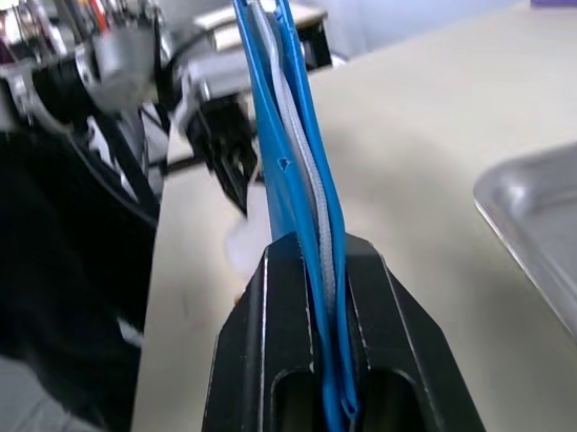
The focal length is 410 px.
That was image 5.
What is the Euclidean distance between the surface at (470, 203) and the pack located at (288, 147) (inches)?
9.7
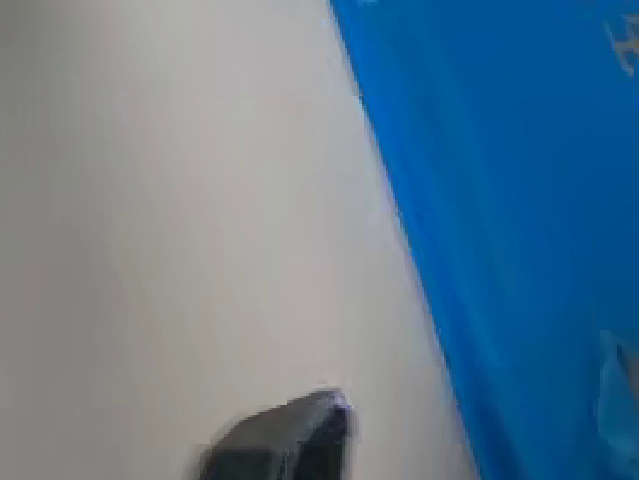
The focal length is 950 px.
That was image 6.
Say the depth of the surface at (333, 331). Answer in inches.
5.8
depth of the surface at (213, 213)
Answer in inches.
6.3
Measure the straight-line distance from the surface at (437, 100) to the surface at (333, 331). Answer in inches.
1.6
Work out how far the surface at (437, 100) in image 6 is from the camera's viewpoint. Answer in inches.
6.1
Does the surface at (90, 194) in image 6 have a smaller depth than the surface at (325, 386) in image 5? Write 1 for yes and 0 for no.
0
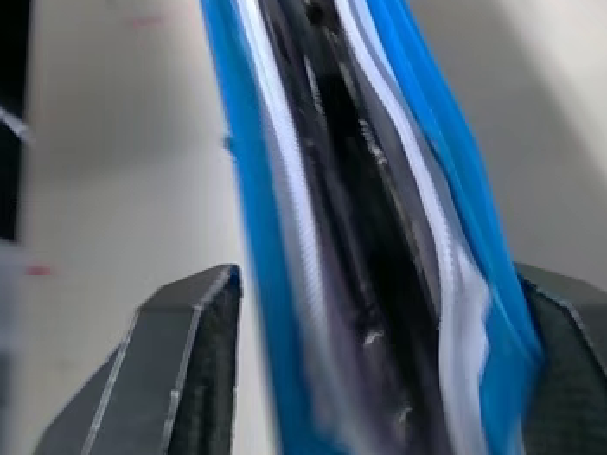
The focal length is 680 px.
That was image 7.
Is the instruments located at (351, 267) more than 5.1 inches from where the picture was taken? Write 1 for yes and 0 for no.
0
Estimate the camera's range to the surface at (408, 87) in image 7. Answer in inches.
4.0
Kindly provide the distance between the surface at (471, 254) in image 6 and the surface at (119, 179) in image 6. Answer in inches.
2.4
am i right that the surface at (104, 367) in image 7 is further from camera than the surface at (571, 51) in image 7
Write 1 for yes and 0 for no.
0
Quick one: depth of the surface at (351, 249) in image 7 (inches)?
3.9
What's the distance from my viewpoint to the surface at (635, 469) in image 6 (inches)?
4.6
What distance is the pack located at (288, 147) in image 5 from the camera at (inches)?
3.7
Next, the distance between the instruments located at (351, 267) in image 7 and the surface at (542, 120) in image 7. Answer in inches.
4.9
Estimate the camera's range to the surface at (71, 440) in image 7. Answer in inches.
2.5
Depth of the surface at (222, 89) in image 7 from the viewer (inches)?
4.6
